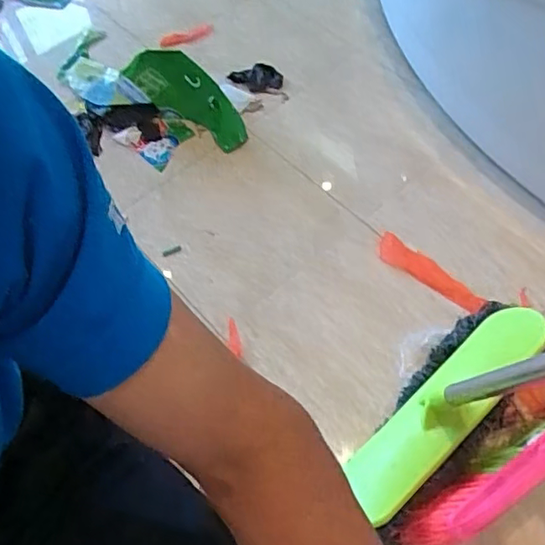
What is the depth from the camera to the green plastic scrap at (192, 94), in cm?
96.1
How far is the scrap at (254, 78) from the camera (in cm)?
103.7
